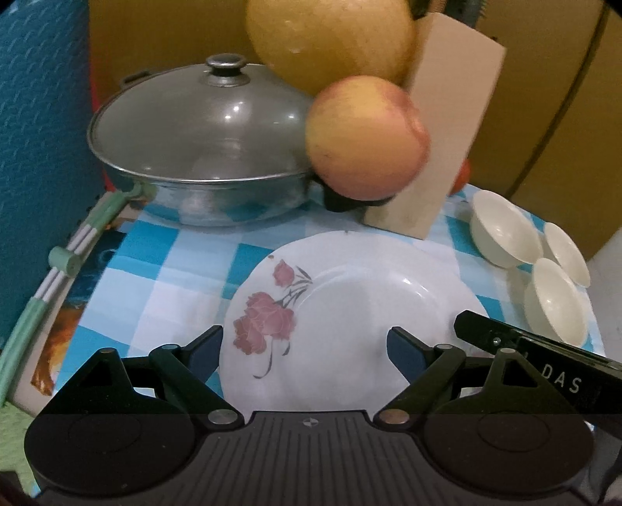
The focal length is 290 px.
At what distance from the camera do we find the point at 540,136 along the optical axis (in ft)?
1.020

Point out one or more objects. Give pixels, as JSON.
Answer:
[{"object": "lidded metal pot", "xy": [202, 144]}]

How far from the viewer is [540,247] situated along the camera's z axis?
0.281 metres

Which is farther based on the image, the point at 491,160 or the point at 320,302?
the point at 491,160

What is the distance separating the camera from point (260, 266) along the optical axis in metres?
0.171

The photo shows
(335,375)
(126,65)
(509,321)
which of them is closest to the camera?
(335,375)

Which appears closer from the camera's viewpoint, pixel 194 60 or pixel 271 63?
pixel 271 63

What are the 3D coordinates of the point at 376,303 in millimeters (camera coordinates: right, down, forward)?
(38, 22, 170)

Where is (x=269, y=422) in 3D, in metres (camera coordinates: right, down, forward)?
(-0.010, 0.035, 0.059)

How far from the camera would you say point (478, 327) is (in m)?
0.151

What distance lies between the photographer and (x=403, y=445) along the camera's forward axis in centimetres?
5.0

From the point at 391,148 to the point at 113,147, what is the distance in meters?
0.214

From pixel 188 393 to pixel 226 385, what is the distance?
6.2cm

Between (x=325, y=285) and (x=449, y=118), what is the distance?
0.180 meters

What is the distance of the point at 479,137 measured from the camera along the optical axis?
0.343 m

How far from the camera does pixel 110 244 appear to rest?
1.758 ft

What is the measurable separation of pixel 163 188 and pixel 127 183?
3.3 centimetres

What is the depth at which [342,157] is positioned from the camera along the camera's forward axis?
152 mm
